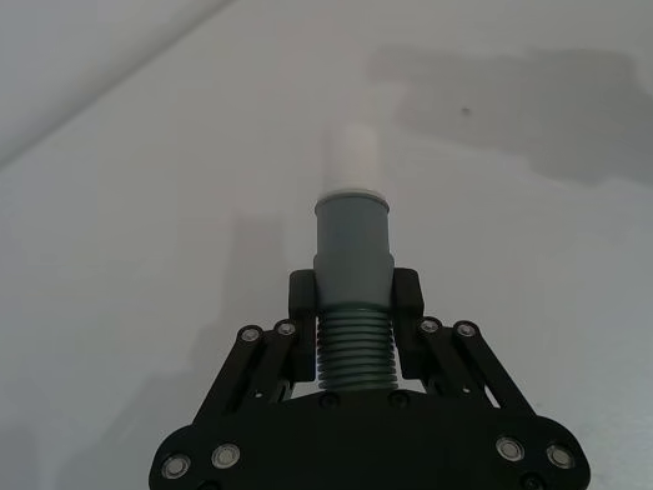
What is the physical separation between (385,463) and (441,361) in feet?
0.128

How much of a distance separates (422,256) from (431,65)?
12.1cm

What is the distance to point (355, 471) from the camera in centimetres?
9.6

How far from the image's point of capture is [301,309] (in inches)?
5.78

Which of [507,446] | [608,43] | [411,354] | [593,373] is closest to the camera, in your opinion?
[507,446]

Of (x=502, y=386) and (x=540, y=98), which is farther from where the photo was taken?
(x=540, y=98)

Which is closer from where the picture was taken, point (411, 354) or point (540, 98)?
point (411, 354)

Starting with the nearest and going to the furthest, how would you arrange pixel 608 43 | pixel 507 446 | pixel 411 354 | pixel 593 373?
pixel 507 446
pixel 411 354
pixel 593 373
pixel 608 43

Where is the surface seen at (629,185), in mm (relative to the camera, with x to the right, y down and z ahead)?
(146, -29, 231)

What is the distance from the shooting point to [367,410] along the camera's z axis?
111mm

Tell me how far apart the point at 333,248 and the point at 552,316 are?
0.365 ft

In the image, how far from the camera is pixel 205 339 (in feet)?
0.753

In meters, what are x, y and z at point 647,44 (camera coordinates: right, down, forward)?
(0.182, -0.114, 0.269)

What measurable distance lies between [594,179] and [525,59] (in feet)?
0.277

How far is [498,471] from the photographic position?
0.096 metres

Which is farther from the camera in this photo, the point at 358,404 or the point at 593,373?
the point at 593,373

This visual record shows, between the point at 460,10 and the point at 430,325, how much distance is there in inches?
8.99

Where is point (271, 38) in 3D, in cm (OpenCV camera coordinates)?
(-3.4, -12.8, 30.0)

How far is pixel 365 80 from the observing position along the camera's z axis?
0.277 m

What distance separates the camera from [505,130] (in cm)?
25.3

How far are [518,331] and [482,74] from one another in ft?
0.484

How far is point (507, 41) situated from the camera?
0.279 m

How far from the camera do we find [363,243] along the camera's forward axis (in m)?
0.153
